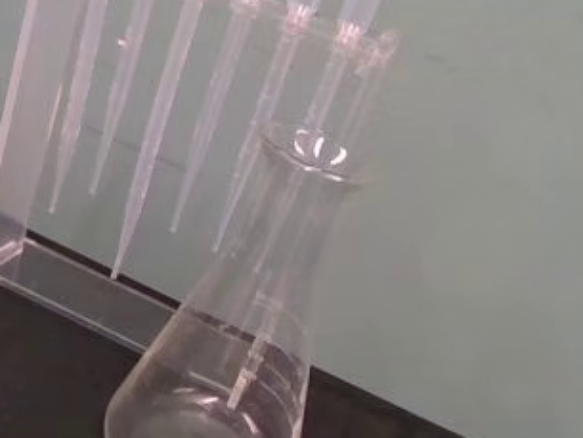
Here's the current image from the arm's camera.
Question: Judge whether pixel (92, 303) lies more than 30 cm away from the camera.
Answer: yes

